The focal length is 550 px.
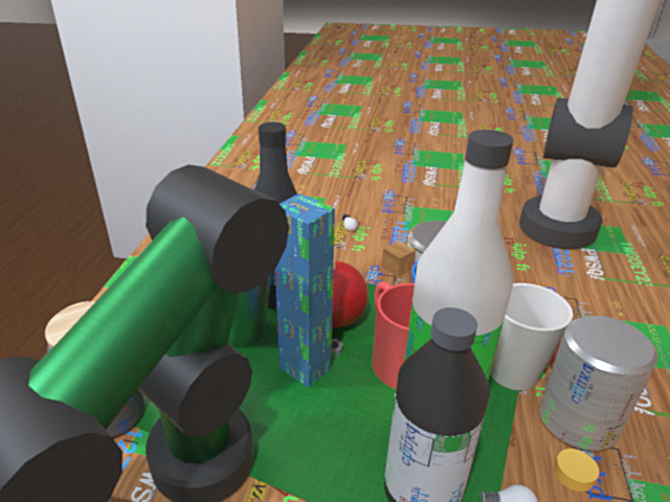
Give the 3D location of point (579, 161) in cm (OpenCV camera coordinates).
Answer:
(32.7, -12.0, 77.3)

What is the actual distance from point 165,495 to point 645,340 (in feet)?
1.45

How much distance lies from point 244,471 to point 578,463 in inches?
11.79

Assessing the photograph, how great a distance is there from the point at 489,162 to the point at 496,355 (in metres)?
0.27

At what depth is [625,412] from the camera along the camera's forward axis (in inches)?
20.22

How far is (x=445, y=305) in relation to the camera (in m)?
0.44

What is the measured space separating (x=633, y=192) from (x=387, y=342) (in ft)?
2.08

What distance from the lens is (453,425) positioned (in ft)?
1.31

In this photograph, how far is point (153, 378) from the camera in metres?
0.41

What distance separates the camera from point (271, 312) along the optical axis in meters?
0.69

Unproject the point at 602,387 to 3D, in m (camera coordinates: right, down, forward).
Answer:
(0.229, 0.117, 0.495)

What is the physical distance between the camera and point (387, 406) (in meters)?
0.58

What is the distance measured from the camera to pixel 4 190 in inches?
94.33

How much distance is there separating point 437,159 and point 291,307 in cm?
62.3

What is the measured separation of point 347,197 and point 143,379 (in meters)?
0.65

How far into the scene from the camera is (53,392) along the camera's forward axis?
0.29 metres

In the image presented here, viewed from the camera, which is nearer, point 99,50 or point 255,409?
point 255,409

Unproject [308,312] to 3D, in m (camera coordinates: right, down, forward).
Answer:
(-0.026, 0.059, 0.532)

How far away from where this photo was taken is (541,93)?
1.40 m
